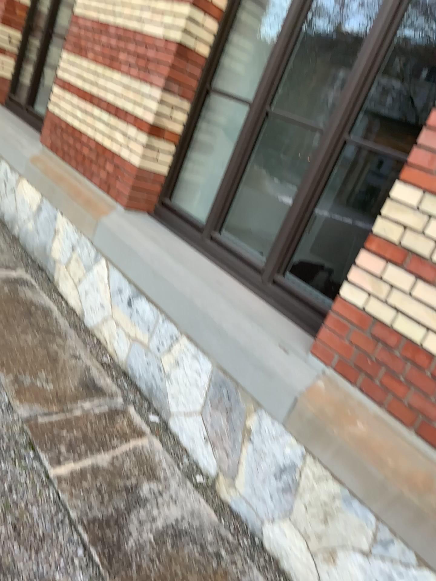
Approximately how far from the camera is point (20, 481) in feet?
6.49

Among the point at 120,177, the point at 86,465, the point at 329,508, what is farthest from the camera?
the point at 120,177

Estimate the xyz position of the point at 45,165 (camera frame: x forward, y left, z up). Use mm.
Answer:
(4059, 1445, 997)

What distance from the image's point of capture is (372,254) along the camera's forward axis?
1.90 meters

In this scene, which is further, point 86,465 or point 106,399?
point 106,399

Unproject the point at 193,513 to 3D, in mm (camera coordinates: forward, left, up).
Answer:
(2139, 108, -1013)

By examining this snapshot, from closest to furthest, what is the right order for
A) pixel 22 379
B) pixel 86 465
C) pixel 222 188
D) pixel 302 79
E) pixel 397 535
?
pixel 397 535 < pixel 86 465 < pixel 22 379 < pixel 222 188 < pixel 302 79

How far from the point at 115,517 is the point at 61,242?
2.24 meters

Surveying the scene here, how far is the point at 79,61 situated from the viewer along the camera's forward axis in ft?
12.5

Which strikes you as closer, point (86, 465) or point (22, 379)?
point (86, 465)

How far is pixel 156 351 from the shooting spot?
2.72 m

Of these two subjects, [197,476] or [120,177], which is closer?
[197,476]

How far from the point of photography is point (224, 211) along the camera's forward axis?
294 centimetres

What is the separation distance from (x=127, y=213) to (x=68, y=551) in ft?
6.83

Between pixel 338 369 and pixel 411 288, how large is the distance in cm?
46

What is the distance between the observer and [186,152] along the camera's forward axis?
336 cm

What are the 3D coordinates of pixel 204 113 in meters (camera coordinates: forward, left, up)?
(3.32, 0.09, 1.17)

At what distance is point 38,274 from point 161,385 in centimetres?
163

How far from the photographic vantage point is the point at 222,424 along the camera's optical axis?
233 cm

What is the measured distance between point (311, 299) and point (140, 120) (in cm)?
167

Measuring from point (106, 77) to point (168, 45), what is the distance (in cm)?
69

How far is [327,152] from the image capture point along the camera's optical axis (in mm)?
2373

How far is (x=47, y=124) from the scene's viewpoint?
13.7 ft
